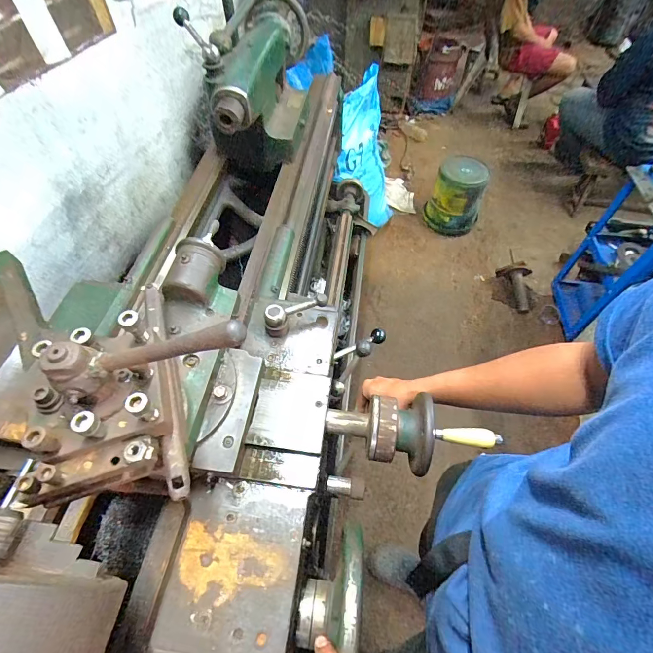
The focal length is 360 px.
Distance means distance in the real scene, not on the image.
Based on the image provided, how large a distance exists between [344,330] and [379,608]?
85.5 cm

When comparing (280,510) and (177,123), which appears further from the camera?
(177,123)

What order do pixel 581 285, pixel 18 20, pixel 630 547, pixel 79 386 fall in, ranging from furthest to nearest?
pixel 581 285 → pixel 18 20 → pixel 79 386 → pixel 630 547

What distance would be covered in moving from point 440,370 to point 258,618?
139.5 centimetres

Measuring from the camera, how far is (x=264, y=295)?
0.642m

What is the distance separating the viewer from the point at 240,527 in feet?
1.450

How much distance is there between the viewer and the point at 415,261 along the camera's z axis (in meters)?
1.945

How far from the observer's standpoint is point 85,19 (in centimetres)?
123.9

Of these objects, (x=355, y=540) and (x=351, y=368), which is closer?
(x=355, y=540)

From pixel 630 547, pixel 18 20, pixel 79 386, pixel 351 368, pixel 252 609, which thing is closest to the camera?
pixel 630 547

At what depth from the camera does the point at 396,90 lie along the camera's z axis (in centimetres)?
242.2

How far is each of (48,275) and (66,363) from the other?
1.448 m

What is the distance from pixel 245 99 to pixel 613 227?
1.564 meters

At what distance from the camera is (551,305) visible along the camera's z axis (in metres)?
1.702

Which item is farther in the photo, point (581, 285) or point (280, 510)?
point (581, 285)

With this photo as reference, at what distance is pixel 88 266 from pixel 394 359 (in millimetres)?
1402

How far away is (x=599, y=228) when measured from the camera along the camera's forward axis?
4.842 feet

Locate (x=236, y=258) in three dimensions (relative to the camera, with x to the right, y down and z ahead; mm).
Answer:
(-209, -159, 851)

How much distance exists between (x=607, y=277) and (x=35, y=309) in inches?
68.08

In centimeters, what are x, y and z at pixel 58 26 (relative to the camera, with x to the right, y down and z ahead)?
(-87.2, -97.4, 118.6)

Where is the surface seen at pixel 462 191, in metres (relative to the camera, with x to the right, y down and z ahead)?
(0.688, -0.680, 1.839)

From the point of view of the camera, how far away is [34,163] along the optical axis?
49.11 inches

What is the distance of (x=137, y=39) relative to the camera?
4.637ft
